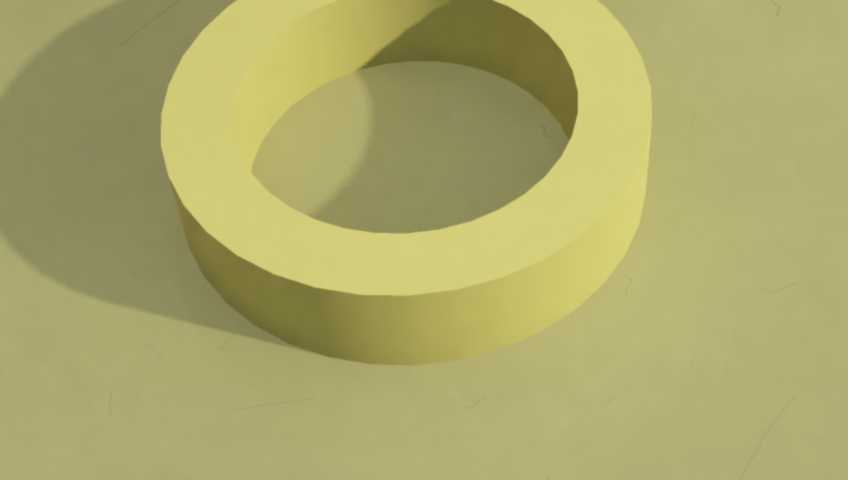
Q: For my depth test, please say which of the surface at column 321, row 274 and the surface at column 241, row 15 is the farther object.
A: surface at column 241, row 15
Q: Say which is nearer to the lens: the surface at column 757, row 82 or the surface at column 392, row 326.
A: surface at column 392, row 326
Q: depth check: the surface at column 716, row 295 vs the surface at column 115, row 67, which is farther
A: surface at column 115, row 67
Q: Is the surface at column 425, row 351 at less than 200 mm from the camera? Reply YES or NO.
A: NO.
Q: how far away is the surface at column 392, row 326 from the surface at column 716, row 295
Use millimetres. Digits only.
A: 71
